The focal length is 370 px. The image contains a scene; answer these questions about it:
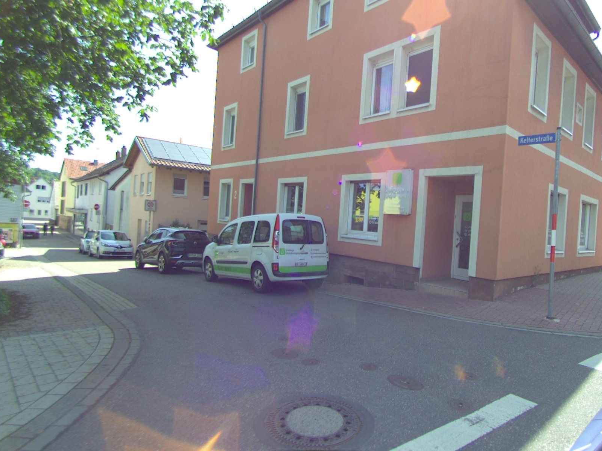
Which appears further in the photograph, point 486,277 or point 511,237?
point 511,237

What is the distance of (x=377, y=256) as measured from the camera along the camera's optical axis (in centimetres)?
840

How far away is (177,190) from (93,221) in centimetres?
1737

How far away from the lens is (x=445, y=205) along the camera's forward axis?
8.67 metres

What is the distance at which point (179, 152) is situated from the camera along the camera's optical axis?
82.2ft

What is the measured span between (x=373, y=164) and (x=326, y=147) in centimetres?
177

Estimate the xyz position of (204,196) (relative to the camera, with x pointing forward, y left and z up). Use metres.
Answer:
(15.67, 3.99, 1.16)

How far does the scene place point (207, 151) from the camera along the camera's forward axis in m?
15.6

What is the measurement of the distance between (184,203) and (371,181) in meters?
18.2

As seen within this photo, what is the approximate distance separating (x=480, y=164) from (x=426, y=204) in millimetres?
1769

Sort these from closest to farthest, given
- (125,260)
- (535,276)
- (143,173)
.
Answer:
(535,276), (125,260), (143,173)

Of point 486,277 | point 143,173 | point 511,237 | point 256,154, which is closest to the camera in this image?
point 486,277

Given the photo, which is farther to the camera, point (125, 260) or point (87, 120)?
point (125, 260)

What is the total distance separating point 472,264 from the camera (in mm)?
6691

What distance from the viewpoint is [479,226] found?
260 inches

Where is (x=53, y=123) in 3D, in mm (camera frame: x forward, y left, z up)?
(8202, 5285, 2113)

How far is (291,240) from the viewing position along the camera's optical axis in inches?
325

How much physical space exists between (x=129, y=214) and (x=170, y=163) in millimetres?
5297

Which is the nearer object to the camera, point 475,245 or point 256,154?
point 475,245

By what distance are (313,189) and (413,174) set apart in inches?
124

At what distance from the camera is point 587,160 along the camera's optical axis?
10361 millimetres

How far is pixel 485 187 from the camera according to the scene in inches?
258

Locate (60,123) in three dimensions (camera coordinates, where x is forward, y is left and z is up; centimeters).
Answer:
(882, 554, 227)
